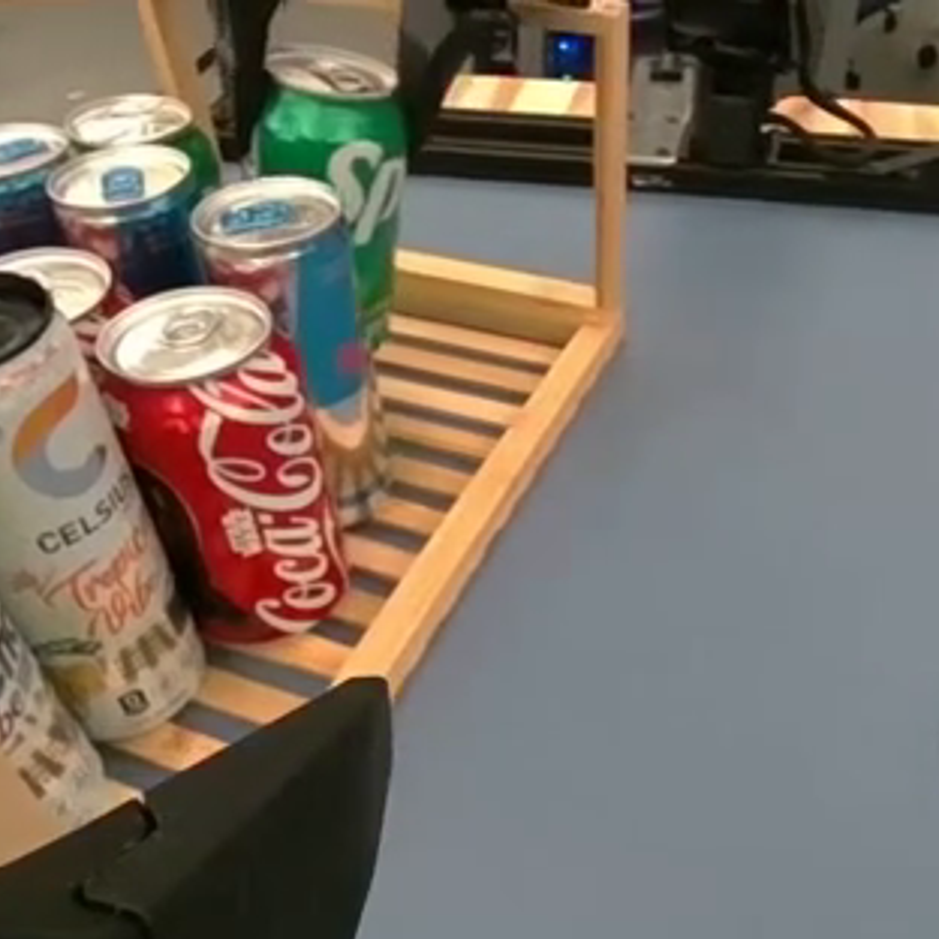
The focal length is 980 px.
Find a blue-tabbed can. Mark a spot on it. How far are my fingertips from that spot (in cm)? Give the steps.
Where the fingertips would meet: at (670, 720), depth ≈ 11.0 cm
Blue-tabbed can: at (127, 185), depth ≈ 35.6 cm
Forward = object depth - fingertip depth = 35.6 - 11.0 = 24.6 cm
Right of the fingertips ≈ -17.7 cm
Down from the fingertips ≈ -15.4 cm
Total distance = √(forward² + right² + down²) = √(24.6² + (-17.7)² + (-15.4)²) = 34.0 cm
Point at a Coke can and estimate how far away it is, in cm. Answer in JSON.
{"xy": [206, 401], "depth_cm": 30.0}
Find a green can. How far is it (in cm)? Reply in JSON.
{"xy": [133, 118], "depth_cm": 41.3}
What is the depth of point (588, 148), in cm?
65.9
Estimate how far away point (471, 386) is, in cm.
49.8
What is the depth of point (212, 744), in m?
0.343
